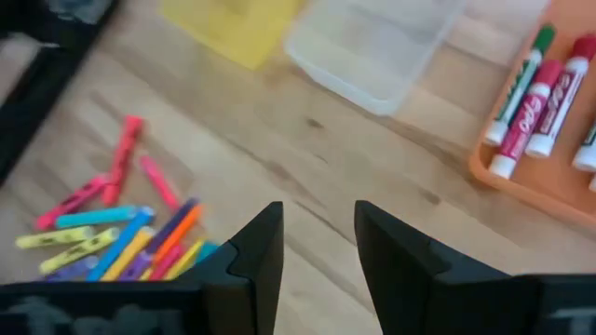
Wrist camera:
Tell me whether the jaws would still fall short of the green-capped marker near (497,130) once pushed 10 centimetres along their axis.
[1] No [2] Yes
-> 2
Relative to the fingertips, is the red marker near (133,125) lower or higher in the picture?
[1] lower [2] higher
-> 2
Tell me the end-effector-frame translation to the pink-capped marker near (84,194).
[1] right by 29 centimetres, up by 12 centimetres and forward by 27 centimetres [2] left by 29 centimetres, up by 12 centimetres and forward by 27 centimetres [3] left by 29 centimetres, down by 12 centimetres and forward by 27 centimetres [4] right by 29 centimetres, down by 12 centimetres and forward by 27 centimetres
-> 3
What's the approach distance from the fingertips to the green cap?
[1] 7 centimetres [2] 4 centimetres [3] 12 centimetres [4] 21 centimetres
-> 4
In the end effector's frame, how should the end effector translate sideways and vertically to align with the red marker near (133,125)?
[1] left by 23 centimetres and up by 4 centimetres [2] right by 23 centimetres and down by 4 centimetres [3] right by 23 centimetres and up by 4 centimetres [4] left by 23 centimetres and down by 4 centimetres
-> 4
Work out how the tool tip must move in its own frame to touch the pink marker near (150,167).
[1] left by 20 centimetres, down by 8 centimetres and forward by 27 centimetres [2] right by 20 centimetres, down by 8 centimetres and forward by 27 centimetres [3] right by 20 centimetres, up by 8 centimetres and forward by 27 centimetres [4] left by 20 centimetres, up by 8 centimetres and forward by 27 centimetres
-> 1
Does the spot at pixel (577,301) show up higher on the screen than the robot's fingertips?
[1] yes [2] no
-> 2
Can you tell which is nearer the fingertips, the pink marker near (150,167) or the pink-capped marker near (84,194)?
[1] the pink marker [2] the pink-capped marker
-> 1
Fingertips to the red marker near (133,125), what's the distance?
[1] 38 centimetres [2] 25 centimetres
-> 1
